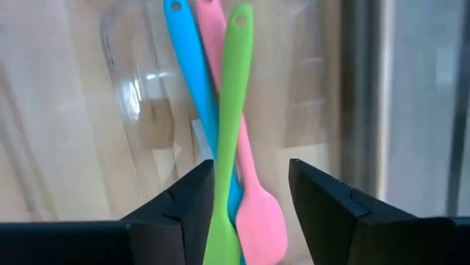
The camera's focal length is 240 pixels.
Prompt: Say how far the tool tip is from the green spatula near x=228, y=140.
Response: 2 inches.

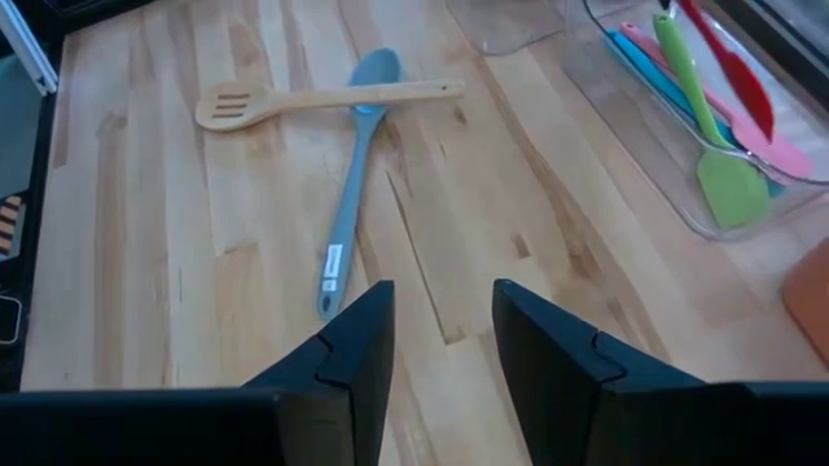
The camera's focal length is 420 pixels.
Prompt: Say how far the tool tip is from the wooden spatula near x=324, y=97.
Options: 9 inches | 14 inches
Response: 14 inches

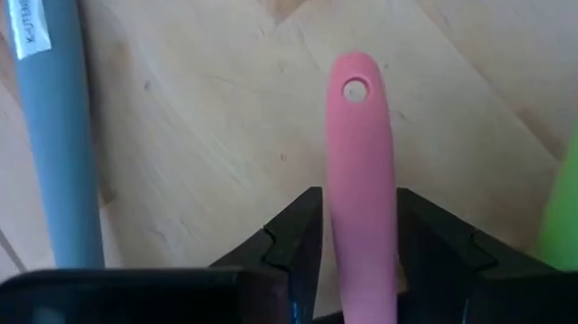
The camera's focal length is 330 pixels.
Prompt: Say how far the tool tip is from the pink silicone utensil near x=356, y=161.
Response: 1 inch.

